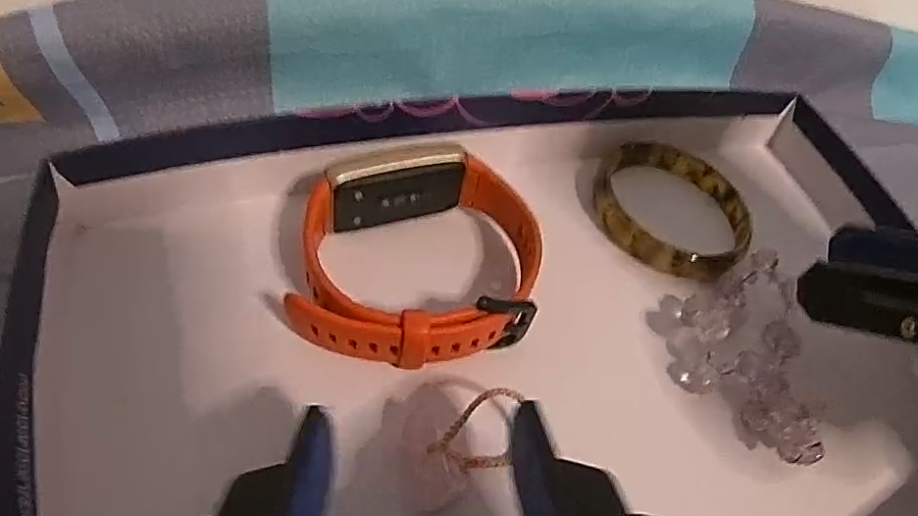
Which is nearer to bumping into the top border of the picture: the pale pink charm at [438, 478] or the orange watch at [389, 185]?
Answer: the orange watch
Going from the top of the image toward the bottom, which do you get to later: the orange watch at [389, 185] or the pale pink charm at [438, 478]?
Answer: the pale pink charm
